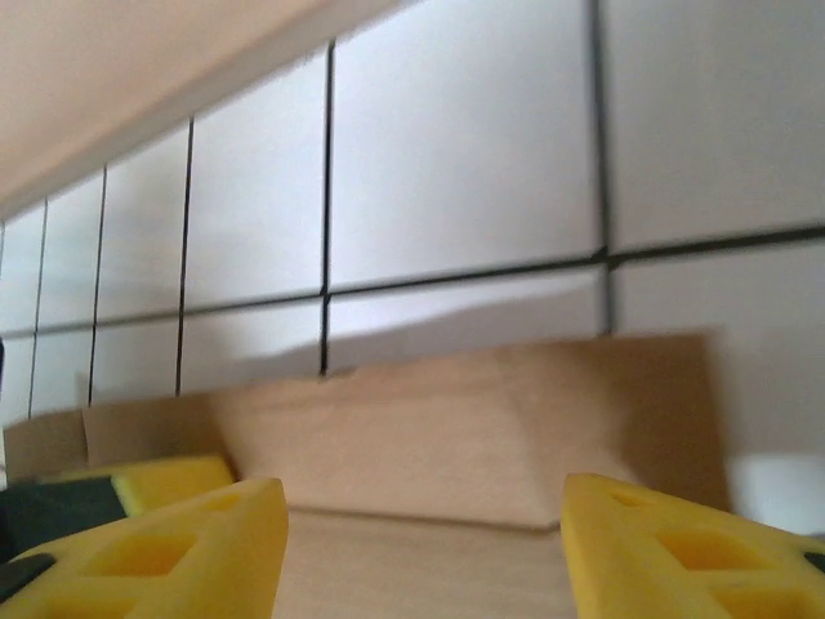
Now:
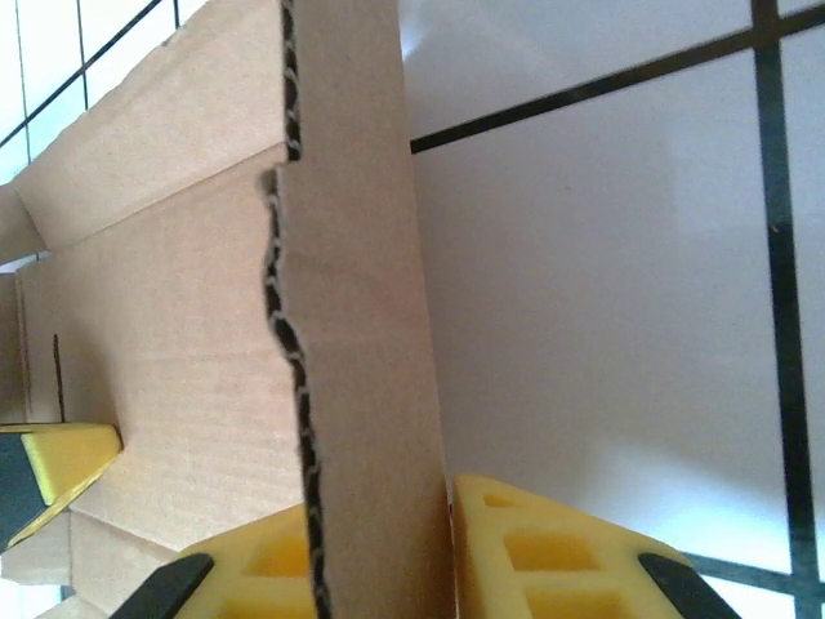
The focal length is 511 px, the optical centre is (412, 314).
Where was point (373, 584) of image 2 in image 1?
on the gripper
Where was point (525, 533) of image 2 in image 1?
on the gripper
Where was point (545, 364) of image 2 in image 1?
out of view
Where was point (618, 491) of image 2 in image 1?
out of view
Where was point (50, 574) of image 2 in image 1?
out of view
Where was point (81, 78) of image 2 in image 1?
[176, 321]
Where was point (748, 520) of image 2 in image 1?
out of view
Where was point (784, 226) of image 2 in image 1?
out of view
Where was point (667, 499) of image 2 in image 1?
out of view
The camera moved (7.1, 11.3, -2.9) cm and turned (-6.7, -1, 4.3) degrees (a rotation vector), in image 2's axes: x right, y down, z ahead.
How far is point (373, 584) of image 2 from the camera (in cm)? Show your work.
In image 1: it moves with the camera, so can't triangulate
Estimated depth ~ 6.3 cm
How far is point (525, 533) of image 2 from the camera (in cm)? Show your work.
In image 1: it moves with the camera, so can't triangulate
Estimated depth ~ 7.0 cm
